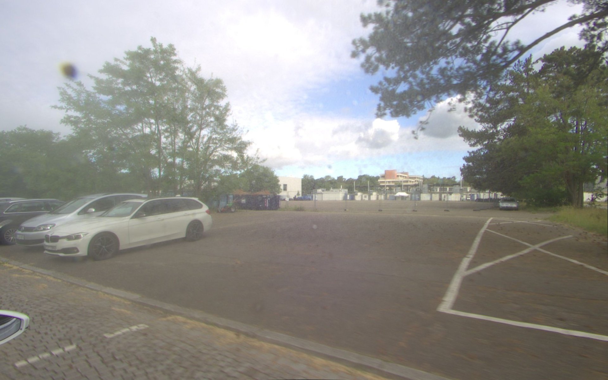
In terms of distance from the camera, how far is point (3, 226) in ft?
33.1

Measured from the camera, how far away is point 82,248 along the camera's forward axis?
7323 millimetres

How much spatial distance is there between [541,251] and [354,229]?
5.82m

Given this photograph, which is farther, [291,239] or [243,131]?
[243,131]

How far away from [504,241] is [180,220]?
9.65 metres

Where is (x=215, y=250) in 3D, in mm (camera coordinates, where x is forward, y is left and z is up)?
(8368, 2387, -1430)

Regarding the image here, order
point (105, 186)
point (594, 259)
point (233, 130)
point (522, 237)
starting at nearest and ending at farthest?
1. point (594, 259)
2. point (522, 237)
3. point (105, 186)
4. point (233, 130)

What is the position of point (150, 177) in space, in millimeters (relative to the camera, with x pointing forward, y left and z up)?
(19597, 9674, 1097)

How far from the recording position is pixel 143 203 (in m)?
8.85

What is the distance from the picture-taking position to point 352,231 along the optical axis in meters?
11.6

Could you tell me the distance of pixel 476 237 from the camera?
9.83 m

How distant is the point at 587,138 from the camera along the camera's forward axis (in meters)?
29.0

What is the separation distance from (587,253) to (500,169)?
37314mm

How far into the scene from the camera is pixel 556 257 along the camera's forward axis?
6.98m

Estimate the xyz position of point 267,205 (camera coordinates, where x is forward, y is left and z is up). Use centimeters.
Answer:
(3170, 373, -94)

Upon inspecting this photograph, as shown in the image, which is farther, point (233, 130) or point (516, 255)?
point (233, 130)

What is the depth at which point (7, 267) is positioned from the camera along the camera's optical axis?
24.4 ft

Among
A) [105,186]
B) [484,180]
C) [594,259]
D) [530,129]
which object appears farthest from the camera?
[484,180]

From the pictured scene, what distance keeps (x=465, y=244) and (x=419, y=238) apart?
1.33 metres

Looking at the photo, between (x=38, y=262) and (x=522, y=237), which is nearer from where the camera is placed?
(x=38, y=262)

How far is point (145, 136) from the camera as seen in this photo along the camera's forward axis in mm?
16487

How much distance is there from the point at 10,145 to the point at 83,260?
9828cm

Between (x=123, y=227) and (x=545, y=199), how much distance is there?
3868 centimetres
